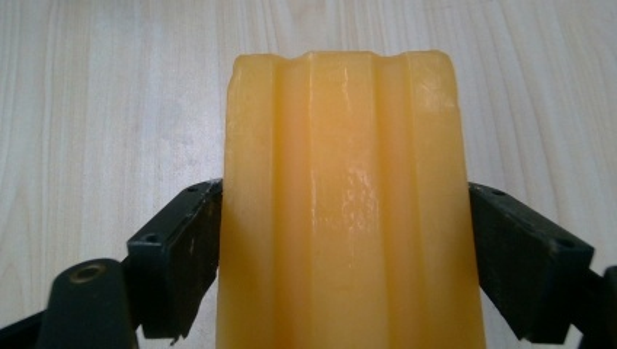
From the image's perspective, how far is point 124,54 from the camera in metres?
0.200

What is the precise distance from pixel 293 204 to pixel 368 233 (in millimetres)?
20

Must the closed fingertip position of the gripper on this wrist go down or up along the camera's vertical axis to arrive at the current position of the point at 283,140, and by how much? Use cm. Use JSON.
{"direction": "up", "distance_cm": 1.8}

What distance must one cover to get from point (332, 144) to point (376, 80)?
0.89 inches

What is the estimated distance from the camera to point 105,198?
0.182 m

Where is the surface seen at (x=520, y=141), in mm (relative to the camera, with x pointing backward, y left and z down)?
(-177, -121, -19)

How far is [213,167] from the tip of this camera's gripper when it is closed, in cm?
9.5

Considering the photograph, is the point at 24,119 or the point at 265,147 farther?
the point at 24,119

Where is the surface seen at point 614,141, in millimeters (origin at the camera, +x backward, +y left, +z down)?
(-175, -172, -19)

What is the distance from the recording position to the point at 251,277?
79 mm

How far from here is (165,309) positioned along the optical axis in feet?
0.218

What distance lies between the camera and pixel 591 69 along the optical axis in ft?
0.604

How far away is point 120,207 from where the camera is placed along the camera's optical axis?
180 millimetres

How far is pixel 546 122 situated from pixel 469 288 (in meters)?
0.152

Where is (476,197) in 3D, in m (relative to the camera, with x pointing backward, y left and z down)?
(-0.083, -0.045, 0.006)

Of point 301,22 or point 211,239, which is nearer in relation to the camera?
point 211,239

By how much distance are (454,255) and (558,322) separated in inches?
0.90

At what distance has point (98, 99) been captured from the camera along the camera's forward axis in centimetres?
19.4

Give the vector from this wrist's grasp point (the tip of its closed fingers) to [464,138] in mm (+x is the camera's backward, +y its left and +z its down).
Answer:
(-67, -81, -29)

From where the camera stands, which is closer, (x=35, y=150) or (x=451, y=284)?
(x=451, y=284)

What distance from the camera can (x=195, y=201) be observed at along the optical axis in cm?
8.1

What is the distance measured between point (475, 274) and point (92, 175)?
20.1cm

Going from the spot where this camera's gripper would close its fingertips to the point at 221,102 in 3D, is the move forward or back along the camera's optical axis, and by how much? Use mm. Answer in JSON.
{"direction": "forward", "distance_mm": 78}

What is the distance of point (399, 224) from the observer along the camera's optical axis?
79mm

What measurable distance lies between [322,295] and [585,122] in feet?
0.639
